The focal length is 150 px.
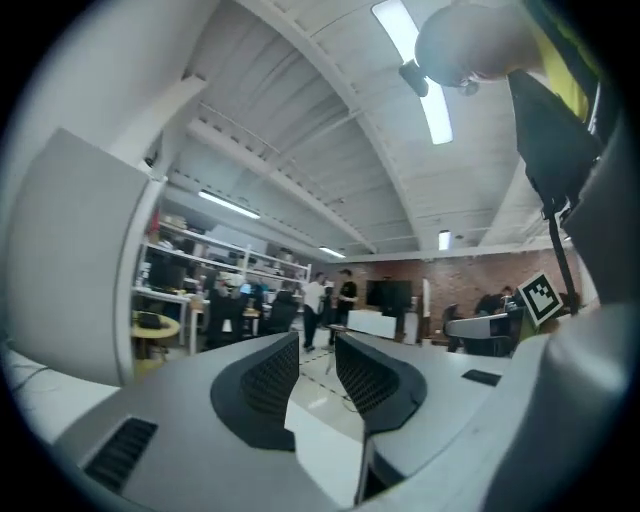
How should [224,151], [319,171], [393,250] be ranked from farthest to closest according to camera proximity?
1. [393,250]
2. [319,171]
3. [224,151]

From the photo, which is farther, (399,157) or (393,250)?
(393,250)

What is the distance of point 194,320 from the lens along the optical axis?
1.50 m

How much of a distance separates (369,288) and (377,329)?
2.63 metres

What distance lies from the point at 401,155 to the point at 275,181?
1.80 metres

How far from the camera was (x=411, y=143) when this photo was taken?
4.472ft

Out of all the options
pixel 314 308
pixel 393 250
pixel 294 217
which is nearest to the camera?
pixel 314 308

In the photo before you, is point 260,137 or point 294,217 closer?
point 260,137

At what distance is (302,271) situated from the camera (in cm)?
465.1

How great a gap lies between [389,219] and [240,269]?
3.40 m

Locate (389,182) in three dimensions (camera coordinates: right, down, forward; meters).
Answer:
(1.070, -1.119, 2.070)

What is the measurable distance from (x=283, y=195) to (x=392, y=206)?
6.956ft

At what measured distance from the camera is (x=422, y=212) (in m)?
2.62

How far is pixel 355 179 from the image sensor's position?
215.7cm

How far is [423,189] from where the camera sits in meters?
2.03

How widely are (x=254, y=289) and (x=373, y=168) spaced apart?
2.63 m

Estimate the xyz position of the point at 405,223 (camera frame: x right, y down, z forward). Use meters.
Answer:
(1.951, -0.722, 3.134)

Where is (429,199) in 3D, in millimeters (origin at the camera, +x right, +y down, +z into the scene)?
(1919, -976, 2216)

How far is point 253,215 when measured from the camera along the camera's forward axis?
9.018ft

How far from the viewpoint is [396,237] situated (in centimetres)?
376.7

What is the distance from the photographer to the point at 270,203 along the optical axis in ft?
10.26

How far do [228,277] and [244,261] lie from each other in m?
1.58

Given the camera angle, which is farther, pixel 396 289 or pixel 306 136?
pixel 396 289
